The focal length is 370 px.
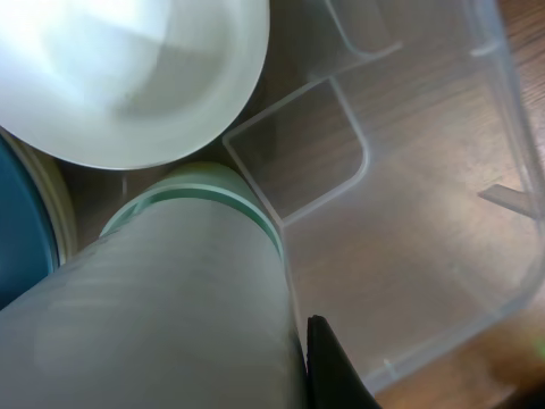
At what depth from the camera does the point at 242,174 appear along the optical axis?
0.773ft

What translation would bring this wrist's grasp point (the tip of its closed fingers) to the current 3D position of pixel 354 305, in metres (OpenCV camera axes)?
(0.056, 0.043, 0.184)

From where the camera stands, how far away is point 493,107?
0.778 feet

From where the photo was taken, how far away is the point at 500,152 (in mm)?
249

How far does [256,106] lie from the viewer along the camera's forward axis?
22.2 cm

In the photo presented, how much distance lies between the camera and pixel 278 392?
6.0 centimetres

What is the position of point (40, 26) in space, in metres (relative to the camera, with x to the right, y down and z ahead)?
(-0.102, -0.079, 0.171)

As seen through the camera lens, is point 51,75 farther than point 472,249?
No

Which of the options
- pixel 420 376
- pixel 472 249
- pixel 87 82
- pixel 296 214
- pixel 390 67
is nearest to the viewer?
pixel 87 82

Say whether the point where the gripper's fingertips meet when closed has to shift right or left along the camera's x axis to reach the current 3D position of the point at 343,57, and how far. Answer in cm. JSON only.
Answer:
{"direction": "right", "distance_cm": 3.6}

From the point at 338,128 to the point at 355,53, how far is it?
45 mm

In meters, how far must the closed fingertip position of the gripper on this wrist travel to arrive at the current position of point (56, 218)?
0.126

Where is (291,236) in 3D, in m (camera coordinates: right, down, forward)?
(0.013, 0.022, 0.254)

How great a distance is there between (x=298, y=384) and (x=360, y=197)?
0.193 m

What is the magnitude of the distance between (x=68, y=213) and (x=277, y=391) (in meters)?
0.160

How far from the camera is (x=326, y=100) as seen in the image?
225 millimetres

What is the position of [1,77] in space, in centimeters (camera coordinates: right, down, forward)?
(-10.8, -5.1, 15.6)

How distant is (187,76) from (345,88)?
0.094 m

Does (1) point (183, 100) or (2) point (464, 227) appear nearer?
(1) point (183, 100)

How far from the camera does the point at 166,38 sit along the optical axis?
0.604ft

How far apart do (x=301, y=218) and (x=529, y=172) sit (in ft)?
0.570

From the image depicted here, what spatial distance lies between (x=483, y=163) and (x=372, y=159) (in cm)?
8.3

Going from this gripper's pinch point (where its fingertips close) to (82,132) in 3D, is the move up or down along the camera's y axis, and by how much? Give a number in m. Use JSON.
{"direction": "up", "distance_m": 0.067}

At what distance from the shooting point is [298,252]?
0.847 ft

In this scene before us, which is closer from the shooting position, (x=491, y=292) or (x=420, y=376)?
(x=491, y=292)

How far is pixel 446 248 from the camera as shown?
0.271m

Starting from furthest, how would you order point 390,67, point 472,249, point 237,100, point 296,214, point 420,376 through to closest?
point 420,376 > point 472,249 > point 296,214 > point 390,67 > point 237,100
